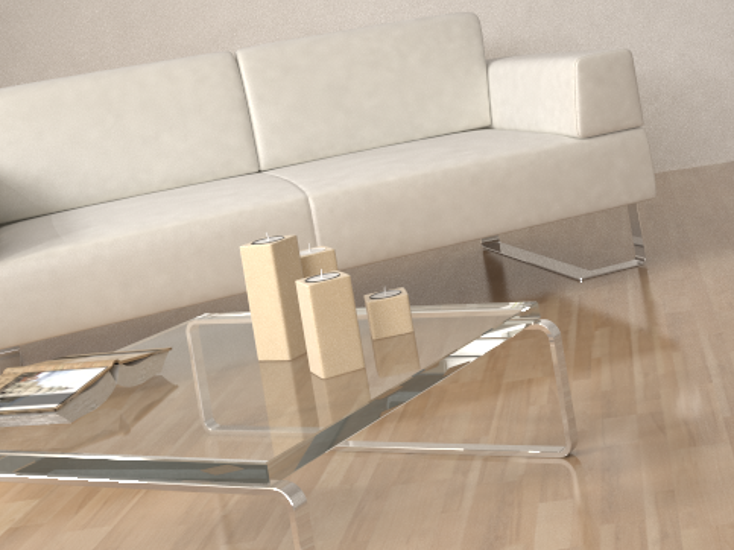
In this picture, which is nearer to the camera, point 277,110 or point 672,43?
point 277,110

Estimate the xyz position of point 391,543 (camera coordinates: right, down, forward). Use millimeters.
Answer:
(39, 377, 2041)

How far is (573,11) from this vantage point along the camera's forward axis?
16.4 feet

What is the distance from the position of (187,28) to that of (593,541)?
3.78m

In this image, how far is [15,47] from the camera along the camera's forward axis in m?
5.43

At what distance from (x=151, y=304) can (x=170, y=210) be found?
0.23 metres

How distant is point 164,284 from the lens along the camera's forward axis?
10.1 feet

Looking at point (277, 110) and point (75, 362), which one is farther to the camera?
point (277, 110)

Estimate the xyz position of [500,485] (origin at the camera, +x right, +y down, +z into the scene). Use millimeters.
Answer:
(211, 321, 2175)

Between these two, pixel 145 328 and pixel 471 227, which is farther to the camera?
pixel 145 328

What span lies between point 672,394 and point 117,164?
176 cm

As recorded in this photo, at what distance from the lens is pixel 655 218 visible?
13.6 ft

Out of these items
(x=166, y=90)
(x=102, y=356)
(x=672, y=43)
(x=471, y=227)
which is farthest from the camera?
(x=672, y=43)

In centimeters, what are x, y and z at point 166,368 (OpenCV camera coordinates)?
(-32, 14, 225)

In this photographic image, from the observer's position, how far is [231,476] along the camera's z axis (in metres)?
1.71

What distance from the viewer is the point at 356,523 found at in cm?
214

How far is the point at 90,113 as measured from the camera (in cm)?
361

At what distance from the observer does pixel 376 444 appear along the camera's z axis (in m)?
2.47

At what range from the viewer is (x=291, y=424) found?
1.80 m

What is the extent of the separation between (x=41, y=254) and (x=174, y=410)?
3.73 feet

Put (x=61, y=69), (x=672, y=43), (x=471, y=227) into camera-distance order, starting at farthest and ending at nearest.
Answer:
1. (x=61, y=69)
2. (x=672, y=43)
3. (x=471, y=227)

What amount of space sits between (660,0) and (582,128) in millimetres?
1882

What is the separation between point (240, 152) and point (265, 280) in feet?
5.26
